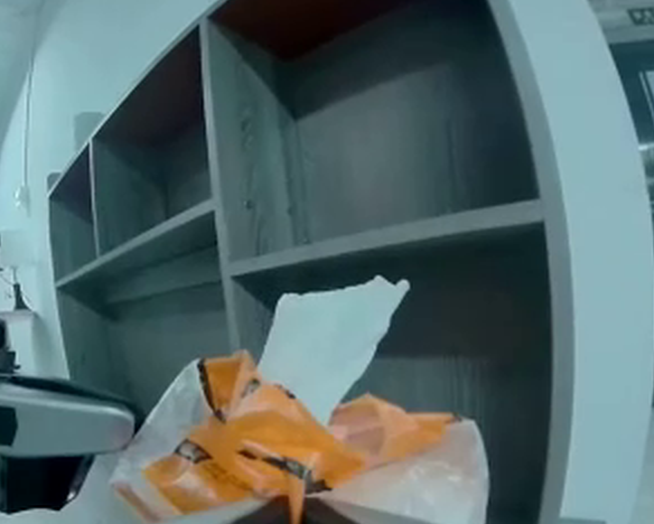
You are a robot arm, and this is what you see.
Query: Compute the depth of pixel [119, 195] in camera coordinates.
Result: The z-distance from the camera to pixel [119, 195] is 51.6 centimeters.
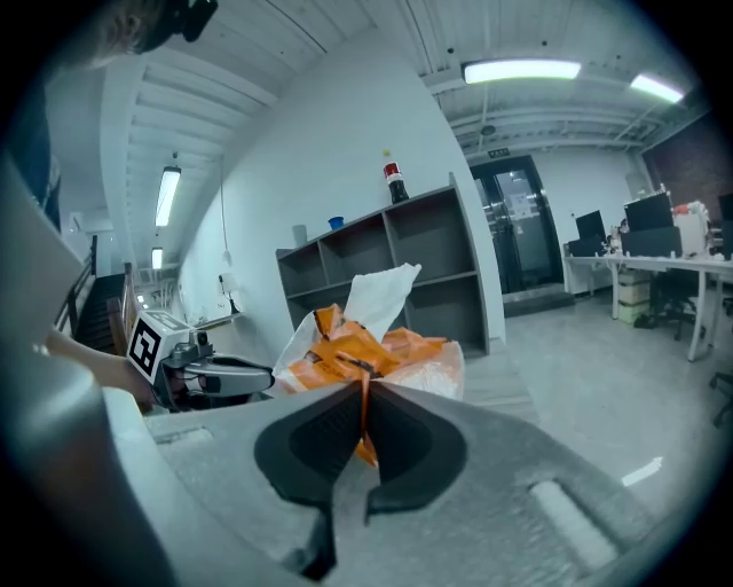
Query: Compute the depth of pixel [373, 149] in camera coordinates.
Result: The z-distance from the camera to pixel [373, 149] is 66.0 centimeters.
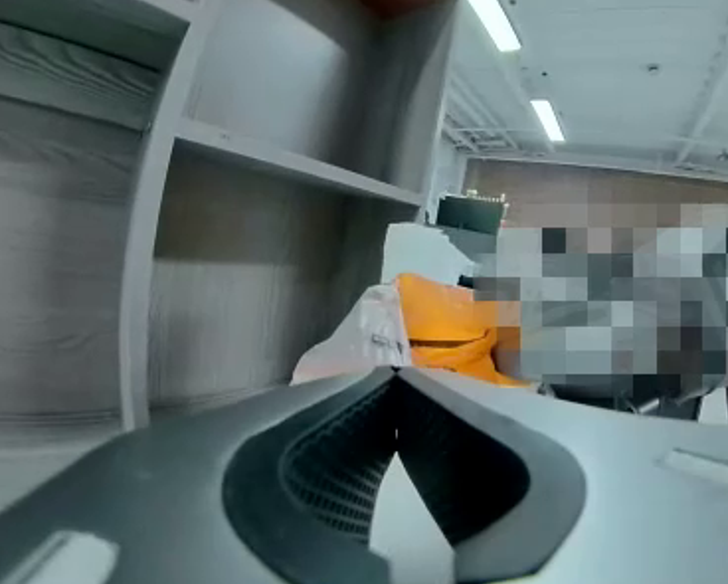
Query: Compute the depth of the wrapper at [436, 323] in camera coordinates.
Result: The z-distance from the camera to the wrapper at [436, 323] is 15.6 centimeters.
